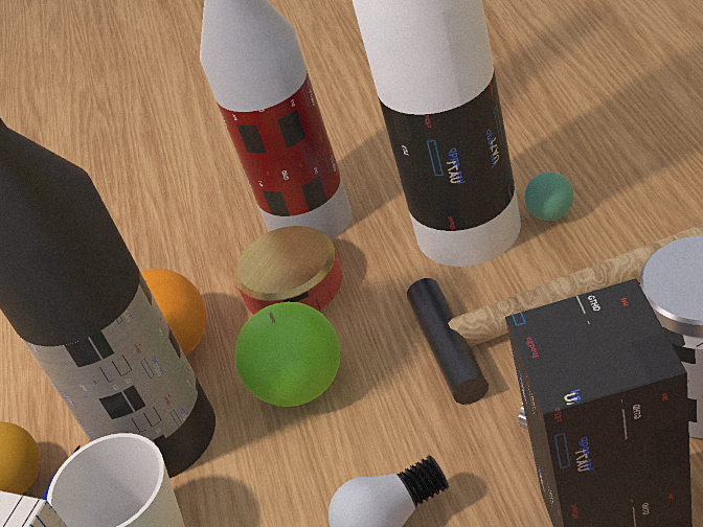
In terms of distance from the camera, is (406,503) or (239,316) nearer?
(406,503)

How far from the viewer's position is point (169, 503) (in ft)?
2.292

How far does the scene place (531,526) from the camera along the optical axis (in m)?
0.680

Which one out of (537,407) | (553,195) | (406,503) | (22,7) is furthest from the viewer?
(22,7)

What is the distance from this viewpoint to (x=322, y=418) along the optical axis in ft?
2.574

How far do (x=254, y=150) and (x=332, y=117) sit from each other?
0.217 metres

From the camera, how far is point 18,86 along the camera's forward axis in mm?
1243

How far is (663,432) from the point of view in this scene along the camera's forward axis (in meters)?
0.552

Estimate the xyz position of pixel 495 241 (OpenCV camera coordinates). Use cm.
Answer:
(11.5, -1.8, 84.9)

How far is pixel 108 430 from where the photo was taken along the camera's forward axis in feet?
2.416

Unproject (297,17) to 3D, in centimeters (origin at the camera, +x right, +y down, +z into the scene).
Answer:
(-6.1, -27.8, 120.6)

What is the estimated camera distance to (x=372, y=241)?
2.983 feet

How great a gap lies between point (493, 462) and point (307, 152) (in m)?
0.294

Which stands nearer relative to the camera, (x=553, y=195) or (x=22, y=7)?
(x=553, y=195)

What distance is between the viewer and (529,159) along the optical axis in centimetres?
93.6

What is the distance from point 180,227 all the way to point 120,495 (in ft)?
1.015

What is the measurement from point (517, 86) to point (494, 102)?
0.812 feet
